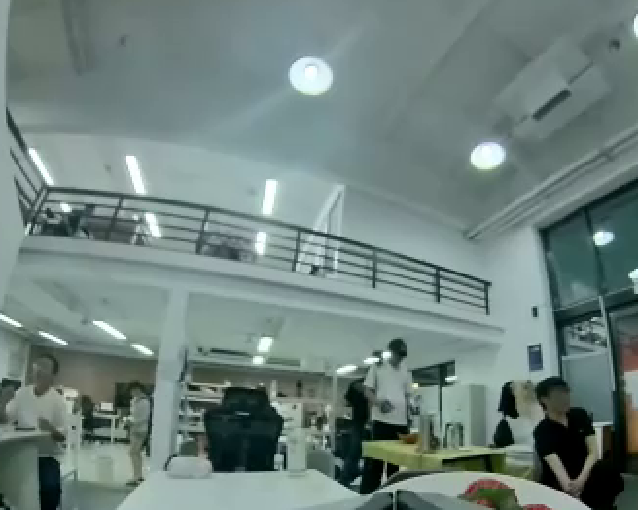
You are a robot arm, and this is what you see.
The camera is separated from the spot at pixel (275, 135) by 209.9 in.
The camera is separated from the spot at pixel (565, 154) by 170.6 in.
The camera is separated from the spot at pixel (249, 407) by 68.1 in.
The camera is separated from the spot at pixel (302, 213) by 289.7 in.
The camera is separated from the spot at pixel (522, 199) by 191.6 in.
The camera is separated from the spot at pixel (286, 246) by 189.3 in.
